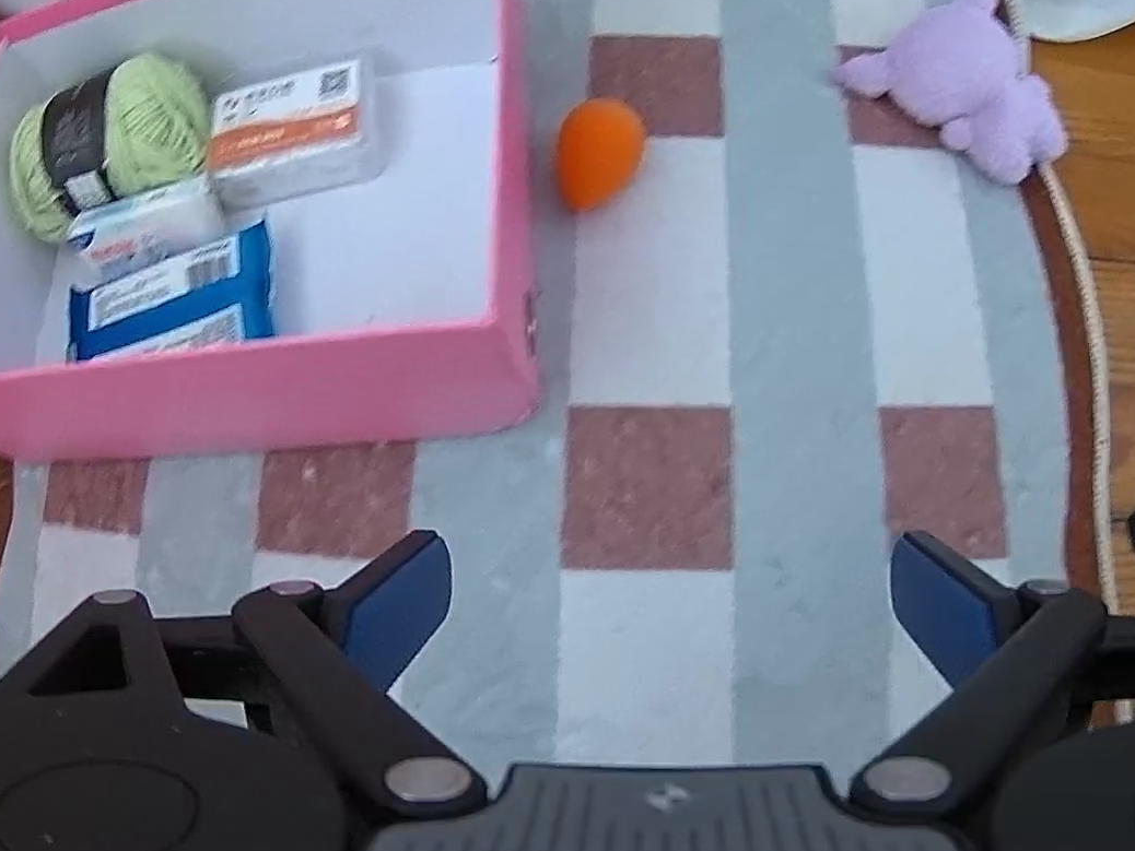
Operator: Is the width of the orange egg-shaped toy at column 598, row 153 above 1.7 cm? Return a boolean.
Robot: true
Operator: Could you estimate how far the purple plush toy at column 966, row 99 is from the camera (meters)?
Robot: Approximately 0.372 m.
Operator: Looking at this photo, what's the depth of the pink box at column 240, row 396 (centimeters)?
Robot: Depth: 26.5 cm.
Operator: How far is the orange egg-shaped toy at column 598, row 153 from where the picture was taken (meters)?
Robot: It's about 0.351 m away.
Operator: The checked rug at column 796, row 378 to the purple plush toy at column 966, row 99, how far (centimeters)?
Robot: My estimate is 16.7 cm.
